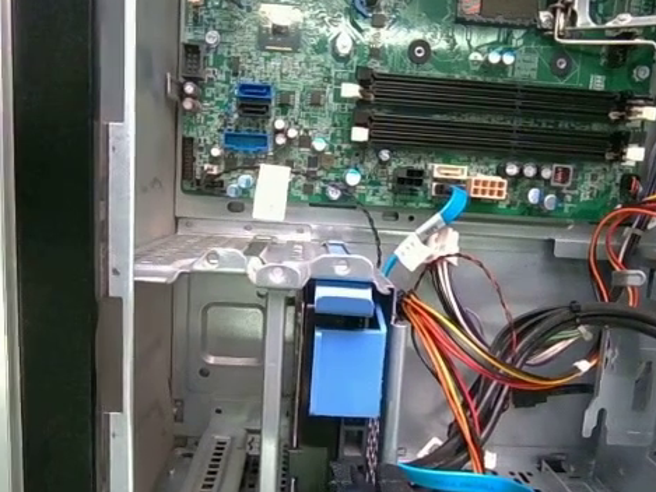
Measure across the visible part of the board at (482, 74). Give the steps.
Physical size ~ 23.2 cm
Edges: (203, 58), (649, 84)
Apparent size = sqrt((649 - 203)**2 + (84 - 58)**2) = 447 px
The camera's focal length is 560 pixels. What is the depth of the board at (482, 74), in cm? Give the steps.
Distance from the camera = focal length * physical size / apparent size = 560 * 23.2 / 447 = 29.1 cm
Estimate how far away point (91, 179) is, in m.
0.133
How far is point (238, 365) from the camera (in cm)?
31.6
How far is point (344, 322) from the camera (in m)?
0.160
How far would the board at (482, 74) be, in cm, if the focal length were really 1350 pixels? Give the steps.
Distance from the camera = focal length * physical size / apparent size = 1350 * 23.2 / 447 = 70.1 cm
